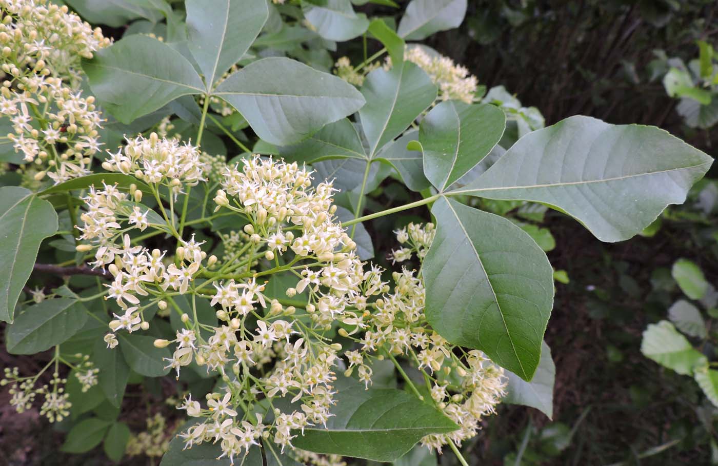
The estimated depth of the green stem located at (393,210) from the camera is 220 millimeters.
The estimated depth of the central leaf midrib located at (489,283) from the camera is 198 millimeters.
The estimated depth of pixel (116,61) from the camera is 238 millimeters.
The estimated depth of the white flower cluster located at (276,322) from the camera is 199 millimeters.
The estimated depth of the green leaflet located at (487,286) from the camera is 198 millimeters.
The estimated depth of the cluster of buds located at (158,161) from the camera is 208 millimeters.
